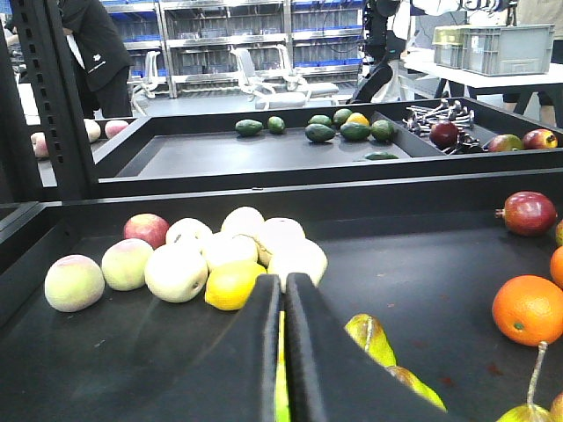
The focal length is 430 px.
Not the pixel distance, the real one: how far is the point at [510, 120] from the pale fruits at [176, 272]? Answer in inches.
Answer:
The distance is about 44 in.
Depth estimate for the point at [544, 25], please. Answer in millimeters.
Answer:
Close to 1962 mm.
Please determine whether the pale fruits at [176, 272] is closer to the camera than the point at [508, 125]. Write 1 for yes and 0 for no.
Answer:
1
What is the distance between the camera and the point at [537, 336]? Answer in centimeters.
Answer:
48 cm or so.
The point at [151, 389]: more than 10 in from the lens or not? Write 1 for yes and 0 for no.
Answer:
1
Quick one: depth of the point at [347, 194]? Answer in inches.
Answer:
33 in, roughly.
